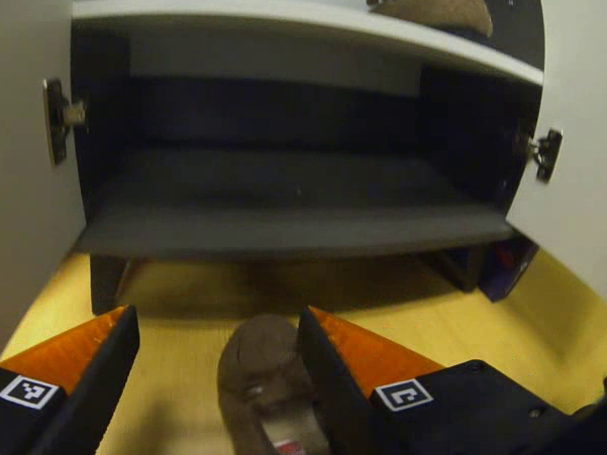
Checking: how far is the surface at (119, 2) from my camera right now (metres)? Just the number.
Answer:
0.137
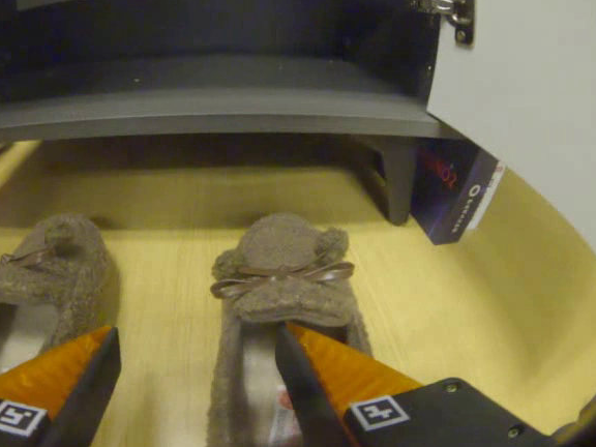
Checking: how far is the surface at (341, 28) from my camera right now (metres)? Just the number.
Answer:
0.403
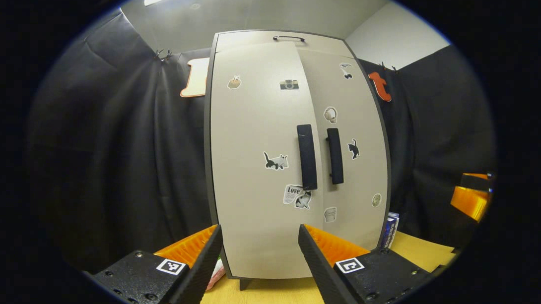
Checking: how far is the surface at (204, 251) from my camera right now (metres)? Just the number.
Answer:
0.085
